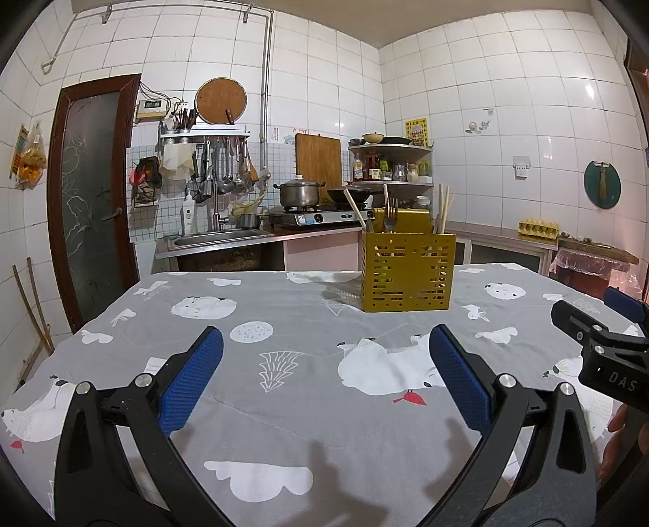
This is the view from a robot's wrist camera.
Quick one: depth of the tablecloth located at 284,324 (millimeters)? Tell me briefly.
About 356mm.

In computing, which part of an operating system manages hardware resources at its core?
The kernel

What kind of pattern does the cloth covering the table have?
White cartoon animals and clouds on grey

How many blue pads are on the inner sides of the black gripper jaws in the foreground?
There are two blue pads.

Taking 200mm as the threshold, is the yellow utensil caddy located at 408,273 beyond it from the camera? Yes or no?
yes

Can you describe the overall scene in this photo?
A white-tiled kitchen is seen across a table covered with a grey printed cloth, with a yellow perforated basket holding utensils on it. Behind it are a counter with a sink and a pot on a stove, hanging cooking tools and corner shelves. Black gripper jaws with blue pads reach in from the bottom of the view.

